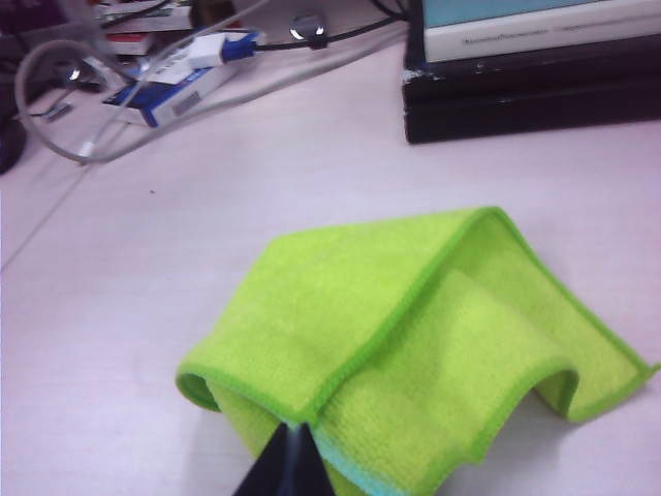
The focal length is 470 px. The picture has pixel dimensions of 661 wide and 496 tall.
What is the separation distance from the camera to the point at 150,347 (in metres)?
0.29

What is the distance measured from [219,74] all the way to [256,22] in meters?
0.11

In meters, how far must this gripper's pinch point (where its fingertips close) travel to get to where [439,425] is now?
0.08

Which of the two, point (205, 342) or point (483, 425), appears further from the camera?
point (205, 342)

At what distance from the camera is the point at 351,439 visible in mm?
147

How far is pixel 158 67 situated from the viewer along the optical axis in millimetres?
574

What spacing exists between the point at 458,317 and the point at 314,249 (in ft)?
0.28

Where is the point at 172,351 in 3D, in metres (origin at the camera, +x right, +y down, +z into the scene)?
(-0.097, 0.063, 0.281)

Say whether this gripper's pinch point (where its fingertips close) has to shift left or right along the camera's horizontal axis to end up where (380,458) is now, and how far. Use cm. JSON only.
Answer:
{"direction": "right", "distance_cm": 2.2}

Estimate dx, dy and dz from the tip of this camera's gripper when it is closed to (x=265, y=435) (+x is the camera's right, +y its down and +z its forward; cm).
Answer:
(-1.6, 2.9, 6.9)

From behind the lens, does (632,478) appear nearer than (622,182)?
Yes

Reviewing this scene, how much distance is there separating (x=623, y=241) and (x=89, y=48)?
0.69 meters

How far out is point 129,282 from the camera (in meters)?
0.34

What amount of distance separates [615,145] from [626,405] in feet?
0.64

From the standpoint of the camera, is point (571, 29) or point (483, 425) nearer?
point (483, 425)

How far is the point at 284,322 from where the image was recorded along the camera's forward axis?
0.19 meters

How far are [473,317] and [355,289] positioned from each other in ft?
0.17

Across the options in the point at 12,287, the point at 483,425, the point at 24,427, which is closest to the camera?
the point at 483,425

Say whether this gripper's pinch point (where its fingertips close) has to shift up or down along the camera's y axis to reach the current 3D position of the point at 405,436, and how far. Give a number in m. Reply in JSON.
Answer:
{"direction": "down", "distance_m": 0.021}

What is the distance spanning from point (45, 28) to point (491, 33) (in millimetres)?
608

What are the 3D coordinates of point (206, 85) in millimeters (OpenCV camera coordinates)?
(-149, -184, 539)

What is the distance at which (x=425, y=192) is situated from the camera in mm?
333

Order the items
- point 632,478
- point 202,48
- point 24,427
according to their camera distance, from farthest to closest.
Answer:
point 202,48, point 24,427, point 632,478

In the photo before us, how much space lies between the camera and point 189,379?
193 mm

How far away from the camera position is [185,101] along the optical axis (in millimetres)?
522

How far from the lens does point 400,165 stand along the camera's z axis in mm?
363

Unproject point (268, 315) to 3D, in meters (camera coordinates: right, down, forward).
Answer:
(-0.028, 0.029, 0.194)
